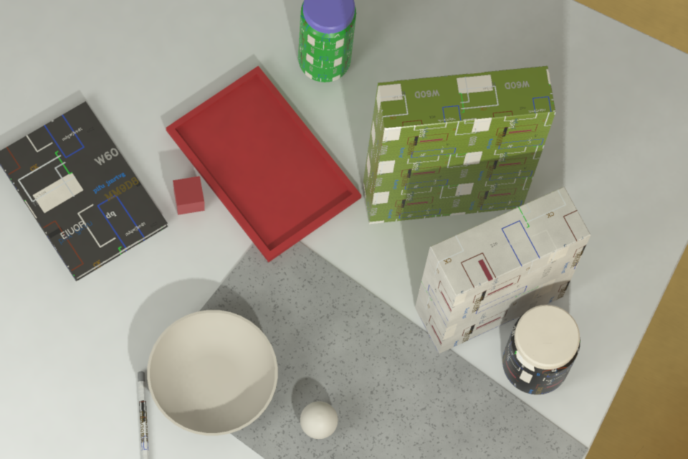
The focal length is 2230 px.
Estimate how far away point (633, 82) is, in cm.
271.3
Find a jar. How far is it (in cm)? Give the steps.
Pixel: (541, 349)
Endpoints: (509, 336), (572, 363)
Size in pixels = √((572 − 509)² + (363 − 336)²) = 69 px
Actual size ≈ 7.6 cm
Distance from the camera = focal length × actual size / size in pixels = 2230 × 7.6 / 69 = 245.6 cm
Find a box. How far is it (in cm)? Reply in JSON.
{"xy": [500, 269], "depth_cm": 239.1}
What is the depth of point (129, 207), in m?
2.617
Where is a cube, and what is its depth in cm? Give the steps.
Pixel: (188, 195)
Endpoints: (186, 178), (191, 212)
Size in pixels = √((191 − 186)² + (212 − 178)²) = 34 px
Actual size ≈ 4.2 cm
Distance from the camera = focal length × actual size / size in pixels = 2230 × 4.2 / 34 = 275.5 cm
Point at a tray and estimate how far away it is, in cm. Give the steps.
Pixel: (263, 163)
Endpoints: (212, 96), (315, 229)
Size in pixels = √((315 − 212)² + (229 − 96)²) = 168 px
Actual size ≈ 20.7 cm
Distance from the camera = focal length × actual size / size in pixels = 2230 × 20.7 / 168 = 274.8 cm
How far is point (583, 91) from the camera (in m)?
2.706
